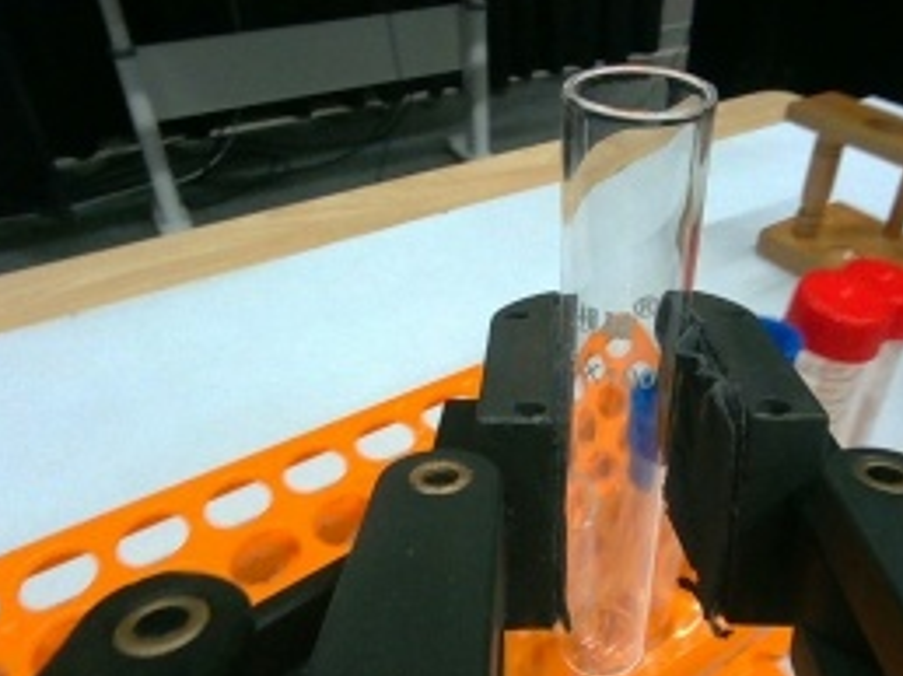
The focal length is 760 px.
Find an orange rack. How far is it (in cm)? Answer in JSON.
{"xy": [250, 523], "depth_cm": 20.4}
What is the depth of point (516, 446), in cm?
7.6
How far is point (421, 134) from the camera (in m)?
2.119
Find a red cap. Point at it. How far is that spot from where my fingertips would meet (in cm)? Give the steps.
Where the fingertips would meet: at (610, 384), depth ≈ 11.4 cm
Red cap: at (838, 309), depth ≈ 15.6 cm
Ahead = object depth − fingertip depth = 15.6 − 11.4 = 4.2 cm
Right of the fingertips ≈ 5.1 cm
Down from the fingertips ≈ -1.2 cm
Straight-line distance = √(ahead² + right² + down²) = √(4.2² + 5.1² + (-1.2)²) = 6.7 cm
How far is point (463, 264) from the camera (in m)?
0.406
